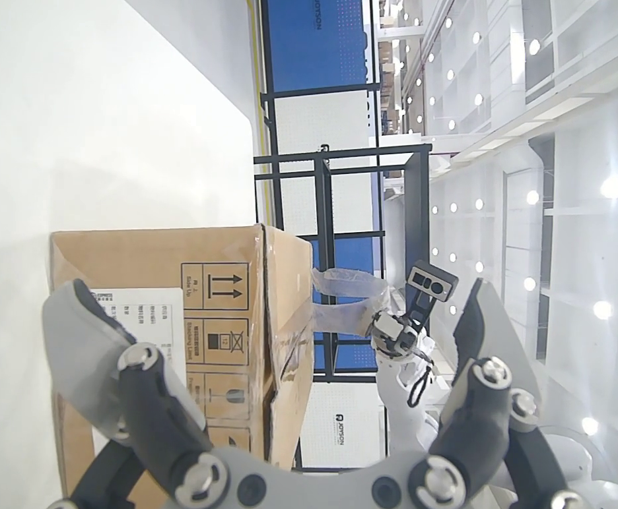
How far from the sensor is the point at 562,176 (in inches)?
176.10

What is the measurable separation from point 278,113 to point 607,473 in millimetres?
5820

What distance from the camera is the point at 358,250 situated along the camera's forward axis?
3.166 m

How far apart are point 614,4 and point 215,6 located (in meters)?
4.210

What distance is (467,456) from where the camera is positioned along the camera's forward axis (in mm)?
60

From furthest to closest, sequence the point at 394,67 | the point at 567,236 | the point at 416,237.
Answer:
1. the point at 394,67
2. the point at 567,236
3. the point at 416,237

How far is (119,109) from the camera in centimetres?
30.6

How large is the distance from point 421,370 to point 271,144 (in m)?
3.055

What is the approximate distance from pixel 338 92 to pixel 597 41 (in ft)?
10.472

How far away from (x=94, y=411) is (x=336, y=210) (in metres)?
3.123

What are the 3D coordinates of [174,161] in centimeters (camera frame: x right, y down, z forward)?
(-17.0, -11.7, 40.6)

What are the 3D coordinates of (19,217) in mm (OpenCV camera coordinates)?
(-191, -25, 205)

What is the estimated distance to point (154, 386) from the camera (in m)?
0.074

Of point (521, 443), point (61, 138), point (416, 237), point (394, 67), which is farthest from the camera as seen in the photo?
point (394, 67)

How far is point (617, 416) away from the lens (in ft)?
12.290

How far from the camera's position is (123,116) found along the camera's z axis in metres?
0.313

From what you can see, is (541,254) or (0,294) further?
(541,254)

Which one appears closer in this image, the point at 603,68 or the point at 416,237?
the point at 416,237

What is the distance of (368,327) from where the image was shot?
450mm

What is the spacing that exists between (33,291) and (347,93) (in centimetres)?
323.2

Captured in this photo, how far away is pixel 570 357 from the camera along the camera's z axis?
4.184 m

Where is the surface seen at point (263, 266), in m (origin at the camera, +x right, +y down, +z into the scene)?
(-0.029, 0.008, 0.203)

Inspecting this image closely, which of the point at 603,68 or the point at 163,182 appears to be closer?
the point at 163,182
